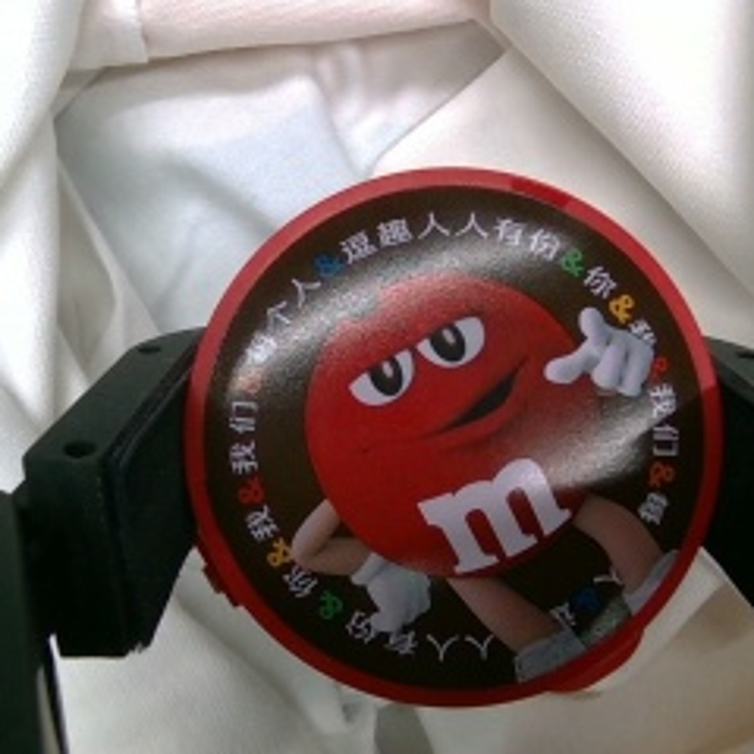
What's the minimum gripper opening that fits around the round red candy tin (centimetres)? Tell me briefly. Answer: Looks like 5.9 cm.
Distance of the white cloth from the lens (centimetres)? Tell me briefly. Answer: I'd say 15.0 cm.
